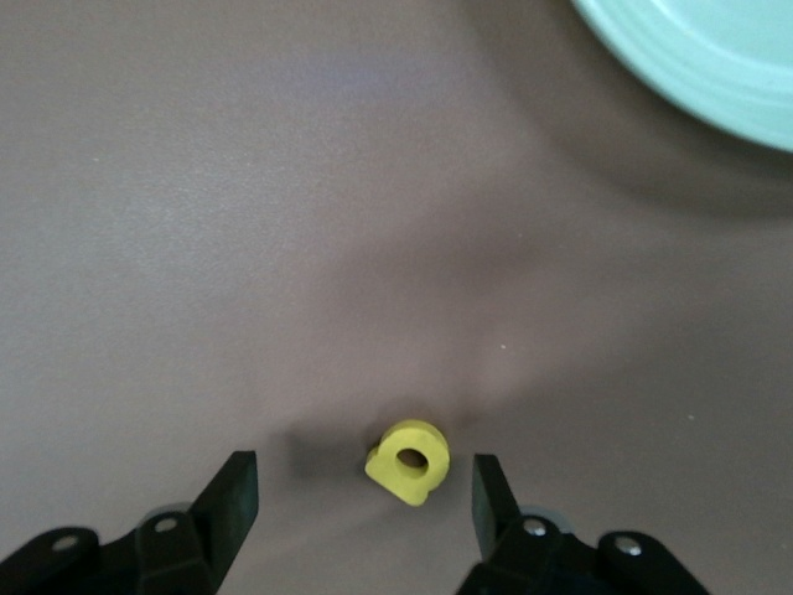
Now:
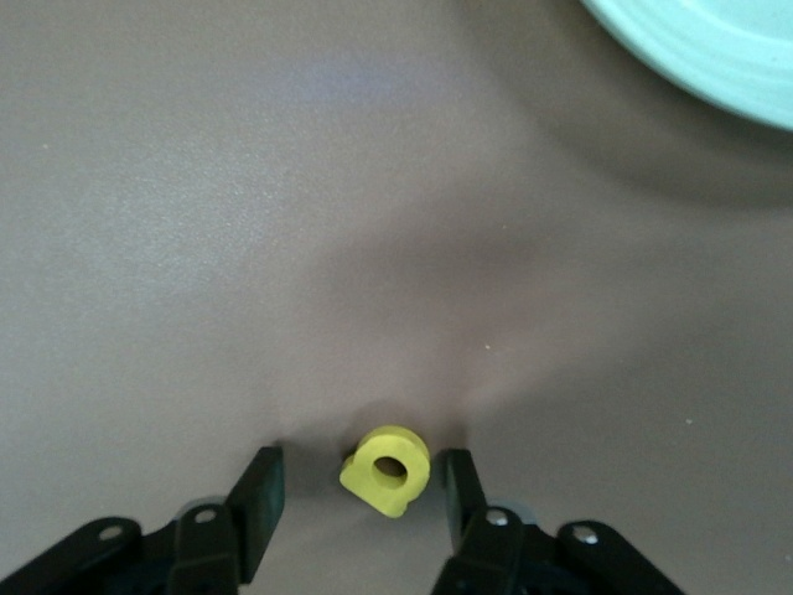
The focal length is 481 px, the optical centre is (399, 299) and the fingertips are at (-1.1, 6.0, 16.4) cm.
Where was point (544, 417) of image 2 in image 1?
[556, 412]
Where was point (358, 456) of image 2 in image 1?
[382, 448]
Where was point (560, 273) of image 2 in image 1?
[571, 278]
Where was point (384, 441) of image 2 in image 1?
[407, 434]
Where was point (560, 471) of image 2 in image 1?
[571, 463]
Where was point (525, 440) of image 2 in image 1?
[538, 434]
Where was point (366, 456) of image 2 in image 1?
[389, 448]
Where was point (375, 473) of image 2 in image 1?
[398, 464]
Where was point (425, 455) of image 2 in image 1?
[444, 447]
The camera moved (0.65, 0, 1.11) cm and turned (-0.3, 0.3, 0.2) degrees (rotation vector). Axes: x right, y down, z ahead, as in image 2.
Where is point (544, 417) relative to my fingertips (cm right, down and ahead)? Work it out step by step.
Match in image 1: (556, 412)
Lens distortion: small
Corrected for the turn = (556, 412) rotated by (0.3, -0.3, -0.2) degrees = (553, 409)
Parallax in x = 553 - 544 = 9 px, too small to triangulate
Depth by eye ≈ 15.3 cm
Right of the camera = (x - centre x) * depth / focal length = (544 - 399) * 15.3 / 481 = 4.6 cm
Down from the camera = (y - centre y) * depth / focal length = (417 - 299) * 15.3 / 481 = 3.8 cm
From the fingertips = (right, down, depth) - fingertips = (4.6, 3.8, 15.3) - (-1.1, 6.0, 16.4) = (5.7, -2.2, -1.1) cm
If I closed now, would that point be between the fingertips? no
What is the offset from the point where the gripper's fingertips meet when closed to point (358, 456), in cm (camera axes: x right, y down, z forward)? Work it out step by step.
Match in image 1: (382, 448)
Lens distortion: small
Corrected for the turn = (382, 448) rotated by (0.3, -0.3, -0.2) degrees = (380, 445)
Parallax in x = 380 - 358 = 22 px
Pixels from centre = 380 - 399 = -19 px
Depth = (focal length * move right - pixels from centre * move ahead) / parallax = (481 * 0.65 - (-19) * 1.11) / 22 = (312.65 - (-21.09)) / 22 = 333.74 / 22 = 15.2 cm
Right of the camera = (x - centre x) * depth / focal length = (358 - 399) * 15.2 / 481 = -1.3 cm
Down from the camera = (y - centre y) * depth / focal length = (456 - 299) * 15.2 / 481 = 5.0 cm
From the fingertips = (right, down, depth) - fingertips = (-1.3, 5.0, 15.2) - (-1.1, 6.0, 16.4) = (-0.2, -1.0, -1.2) cm
If I closed now, would that point be between the fingertips? maybe
